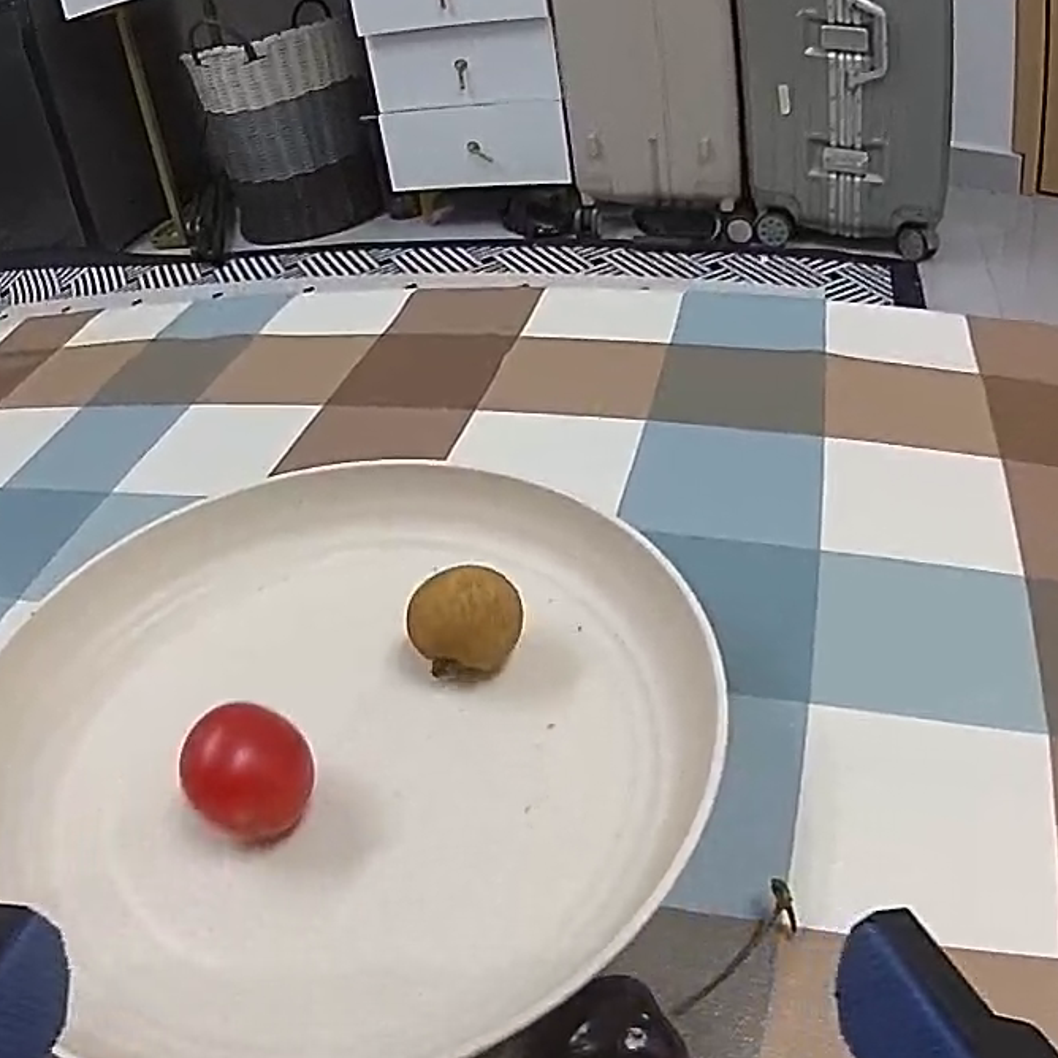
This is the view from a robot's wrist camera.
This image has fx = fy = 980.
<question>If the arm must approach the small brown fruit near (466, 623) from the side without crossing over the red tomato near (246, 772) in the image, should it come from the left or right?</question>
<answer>right</answer>
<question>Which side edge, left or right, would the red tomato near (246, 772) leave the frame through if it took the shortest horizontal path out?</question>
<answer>left</answer>
